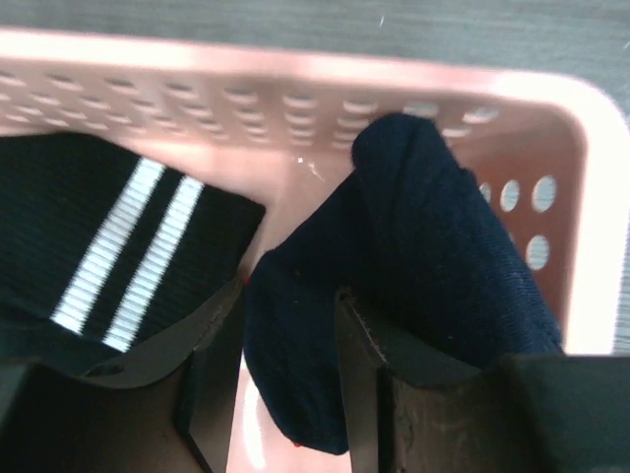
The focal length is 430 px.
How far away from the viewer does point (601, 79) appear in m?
0.176

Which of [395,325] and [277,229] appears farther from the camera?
[277,229]

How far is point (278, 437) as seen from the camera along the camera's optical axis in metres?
0.175

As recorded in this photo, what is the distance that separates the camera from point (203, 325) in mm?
100

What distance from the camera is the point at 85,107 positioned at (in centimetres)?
12.8

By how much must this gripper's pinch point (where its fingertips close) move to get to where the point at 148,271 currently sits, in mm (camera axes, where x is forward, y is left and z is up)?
(9, 53, 7)

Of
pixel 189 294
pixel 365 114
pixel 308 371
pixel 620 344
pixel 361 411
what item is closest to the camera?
pixel 361 411

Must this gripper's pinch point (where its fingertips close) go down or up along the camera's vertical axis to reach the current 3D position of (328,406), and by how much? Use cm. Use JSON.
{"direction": "down", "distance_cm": 3.4}

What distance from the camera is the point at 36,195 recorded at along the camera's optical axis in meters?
0.145

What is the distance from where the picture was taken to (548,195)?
0.355 feet

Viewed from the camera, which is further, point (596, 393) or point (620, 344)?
point (620, 344)

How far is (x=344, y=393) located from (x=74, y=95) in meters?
0.113

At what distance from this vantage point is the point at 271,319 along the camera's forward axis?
0.463 ft

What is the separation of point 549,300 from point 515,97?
1.87 inches

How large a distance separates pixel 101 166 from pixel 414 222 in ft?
0.404

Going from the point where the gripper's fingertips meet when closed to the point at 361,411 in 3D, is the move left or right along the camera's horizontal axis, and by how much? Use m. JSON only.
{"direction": "right", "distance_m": 0.020}

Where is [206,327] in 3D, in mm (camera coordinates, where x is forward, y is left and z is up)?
(98, 26, -21)

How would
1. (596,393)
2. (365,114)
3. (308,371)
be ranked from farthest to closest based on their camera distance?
(308,371) → (365,114) → (596,393)

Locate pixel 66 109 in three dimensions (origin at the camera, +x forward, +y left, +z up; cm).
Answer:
(13.3, 8.0, 4.1)

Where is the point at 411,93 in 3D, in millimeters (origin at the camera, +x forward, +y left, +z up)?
(97, -22, 32)

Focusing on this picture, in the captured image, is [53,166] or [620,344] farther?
[620,344]

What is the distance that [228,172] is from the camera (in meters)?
0.170

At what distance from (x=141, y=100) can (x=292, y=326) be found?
8.1 cm

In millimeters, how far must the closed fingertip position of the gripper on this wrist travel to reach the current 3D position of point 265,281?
10

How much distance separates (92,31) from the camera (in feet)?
0.556

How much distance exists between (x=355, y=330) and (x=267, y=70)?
6.2 centimetres

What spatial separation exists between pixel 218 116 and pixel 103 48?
40mm
